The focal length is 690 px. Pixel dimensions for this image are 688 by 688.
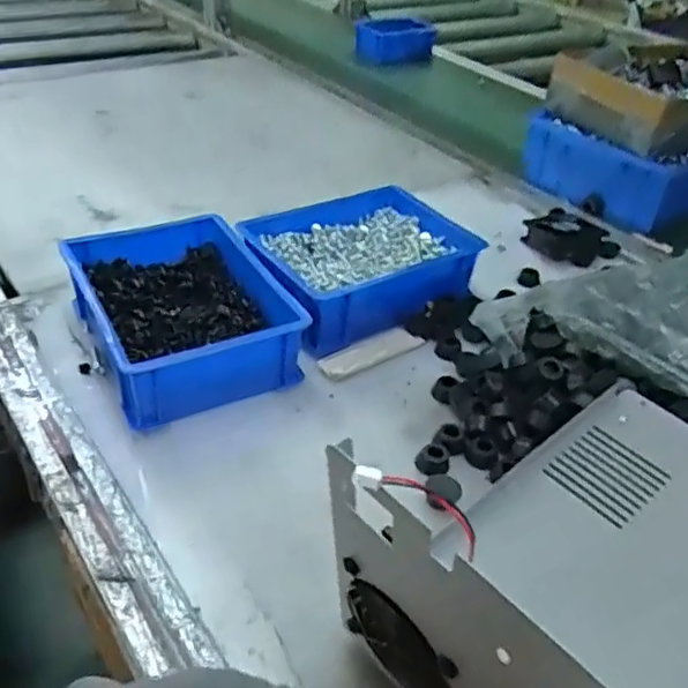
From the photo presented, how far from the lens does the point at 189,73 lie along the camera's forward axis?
4.149ft

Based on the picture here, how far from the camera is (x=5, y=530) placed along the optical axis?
1286mm

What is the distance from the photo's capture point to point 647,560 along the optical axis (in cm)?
40.5

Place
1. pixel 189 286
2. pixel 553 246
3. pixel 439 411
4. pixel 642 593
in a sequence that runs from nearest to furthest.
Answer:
pixel 642 593, pixel 439 411, pixel 189 286, pixel 553 246

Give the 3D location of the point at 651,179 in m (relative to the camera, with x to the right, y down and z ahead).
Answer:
(0.357, -0.191, 0.803)

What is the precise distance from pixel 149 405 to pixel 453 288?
1.009ft

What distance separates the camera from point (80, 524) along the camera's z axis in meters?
0.440

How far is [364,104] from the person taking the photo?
1.112 meters

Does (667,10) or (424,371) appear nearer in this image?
(424,371)

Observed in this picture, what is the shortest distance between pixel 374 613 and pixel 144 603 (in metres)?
0.149

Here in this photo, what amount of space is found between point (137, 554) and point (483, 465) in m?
0.245

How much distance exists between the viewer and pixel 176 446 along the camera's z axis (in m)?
0.510

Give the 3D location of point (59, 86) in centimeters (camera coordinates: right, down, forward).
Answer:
(-47.6, -43.2, 115.8)

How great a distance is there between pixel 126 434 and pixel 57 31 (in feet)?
4.167

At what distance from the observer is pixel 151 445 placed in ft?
1.656

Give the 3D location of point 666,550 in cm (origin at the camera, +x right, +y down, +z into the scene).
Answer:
(19.1, 12.2, 40.9)

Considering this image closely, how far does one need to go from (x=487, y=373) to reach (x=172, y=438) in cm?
24.5

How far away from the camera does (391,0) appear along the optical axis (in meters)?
1.847

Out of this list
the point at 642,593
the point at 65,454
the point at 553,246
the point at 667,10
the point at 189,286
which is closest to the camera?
the point at 642,593

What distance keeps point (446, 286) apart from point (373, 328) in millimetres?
84

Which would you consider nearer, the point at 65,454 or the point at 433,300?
the point at 65,454

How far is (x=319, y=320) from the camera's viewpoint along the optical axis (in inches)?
22.47
